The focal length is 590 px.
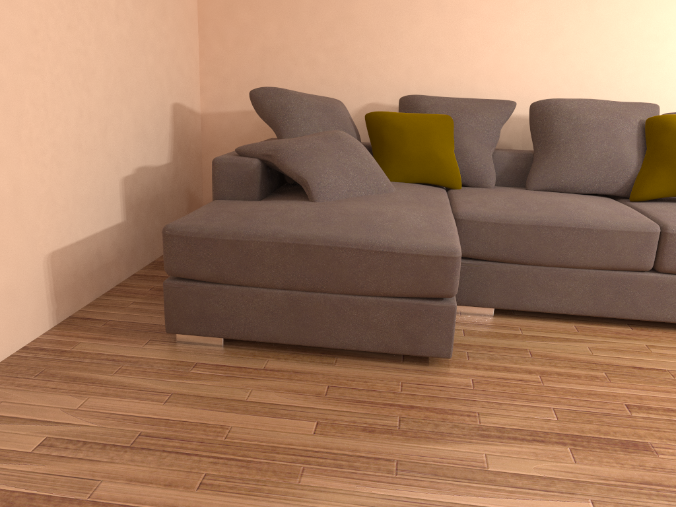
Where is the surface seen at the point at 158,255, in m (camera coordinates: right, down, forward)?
(-1.19, 0.01, 3.86)

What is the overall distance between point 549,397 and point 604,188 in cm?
170

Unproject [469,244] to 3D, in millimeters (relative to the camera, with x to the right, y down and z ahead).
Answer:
(663, -45, 2963)

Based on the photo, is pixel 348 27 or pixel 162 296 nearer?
pixel 162 296

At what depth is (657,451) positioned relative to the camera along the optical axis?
1970 millimetres

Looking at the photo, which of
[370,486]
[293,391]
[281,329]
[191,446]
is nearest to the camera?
[370,486]

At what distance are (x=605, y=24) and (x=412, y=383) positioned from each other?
9.74ft

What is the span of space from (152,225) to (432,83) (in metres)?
2.16

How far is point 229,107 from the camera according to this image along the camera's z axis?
440 centimetres

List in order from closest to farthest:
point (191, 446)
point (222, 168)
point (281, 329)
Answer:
point (191, 446) < point (281, 329) < point (222, 168)

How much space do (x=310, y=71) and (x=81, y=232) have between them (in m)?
2.09

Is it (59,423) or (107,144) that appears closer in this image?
(59,423)

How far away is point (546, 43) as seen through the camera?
399 cm

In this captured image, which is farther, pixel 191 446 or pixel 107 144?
pixel 107 144

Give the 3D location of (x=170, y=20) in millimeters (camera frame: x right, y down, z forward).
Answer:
(-1085, -1509, 3796)

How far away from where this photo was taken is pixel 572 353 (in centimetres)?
268

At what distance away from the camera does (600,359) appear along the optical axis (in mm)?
2631

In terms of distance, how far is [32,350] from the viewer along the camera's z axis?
2.52 m

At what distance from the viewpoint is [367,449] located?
192 centimetres

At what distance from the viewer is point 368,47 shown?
13.6 feet

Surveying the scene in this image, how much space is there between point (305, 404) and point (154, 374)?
0.65 m

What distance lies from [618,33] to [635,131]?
33.9 inches

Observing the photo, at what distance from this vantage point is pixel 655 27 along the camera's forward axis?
3.87 metres
